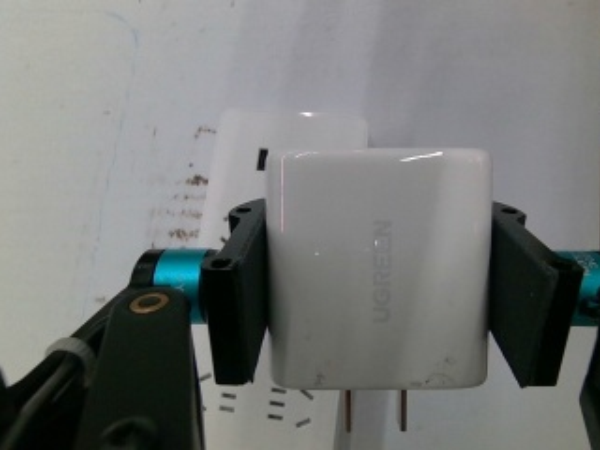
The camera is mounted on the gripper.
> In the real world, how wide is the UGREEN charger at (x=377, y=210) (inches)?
1.5 inches.
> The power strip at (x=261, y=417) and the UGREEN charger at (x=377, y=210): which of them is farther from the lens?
The power strip.
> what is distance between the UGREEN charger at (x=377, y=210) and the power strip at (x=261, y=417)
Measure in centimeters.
16.8 centimeters.
